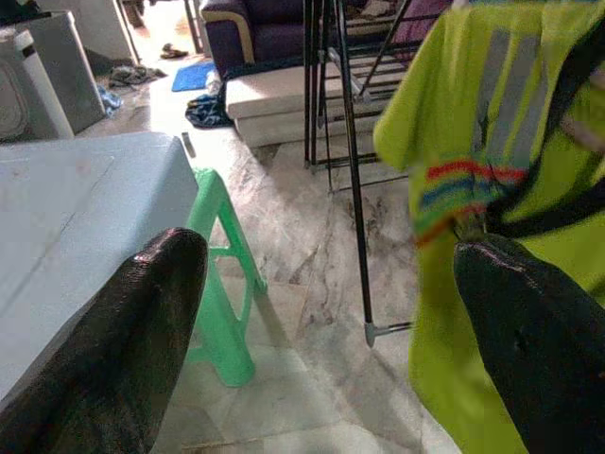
- pixel (x=316, y=22) depth estimate (mm): 843
- camera-nearest of pixel (x=548, y=402) and pixel (x=272, y=423): pixel (x=548, y=402)
- pixel (x=519, y=280) depth value (mm): 73
- depth of pixel (x=285, y=262) (mm): 1016
